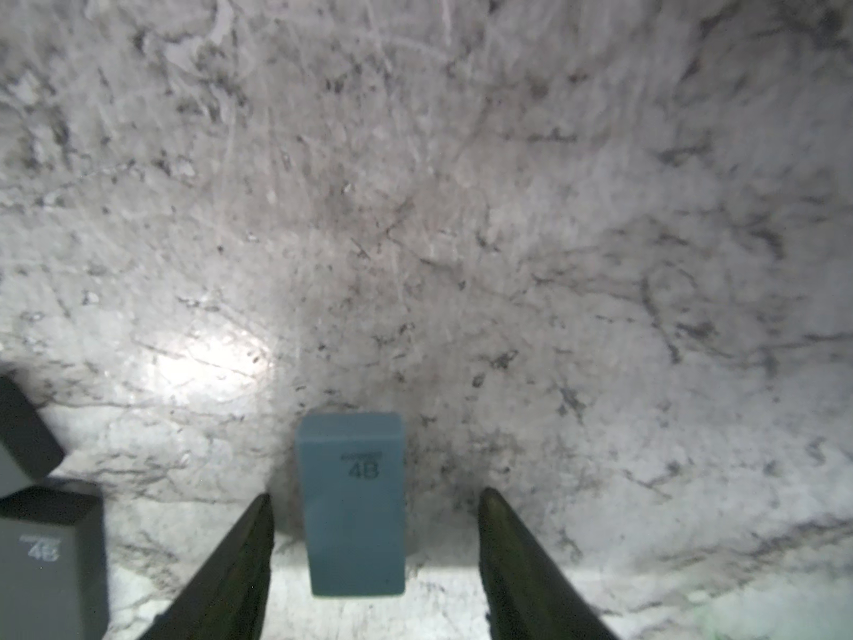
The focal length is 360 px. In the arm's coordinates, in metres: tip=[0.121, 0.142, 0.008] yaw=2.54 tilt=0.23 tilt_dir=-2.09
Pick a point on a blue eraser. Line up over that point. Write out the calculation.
Blue eraser: pixel (352, 504)
Where the gripper would land: (380, 515)
Offset right in the image: about -0.007 m
Offset up in the image: about 0.010 m
Image right, in the arm's axes = (cos(yaw), sin(yaw)) = (cos(2.54), sin(2.54)) = (-0.824, 0.566)
Image up, in the arm's axes = (-sin(yaw), cos(yaw)) = (-0.566, -0.824)
Move = offset right * image right + offset up * image up = -0.007 * (-0.824, 0.566) + 0.010 * (-0.566, -0.824) = (0.000, -0.012) m
Target = tip + move = (0.121, 0.142) + (0.000, -0.012) = (0.121, 0.130) m
Distance to move = sqrt(0.000^2 + (-0.012)^2) = 0.012 m
Lined up before the move (within 0.02 m)? 0.012 < 0.02, so yes
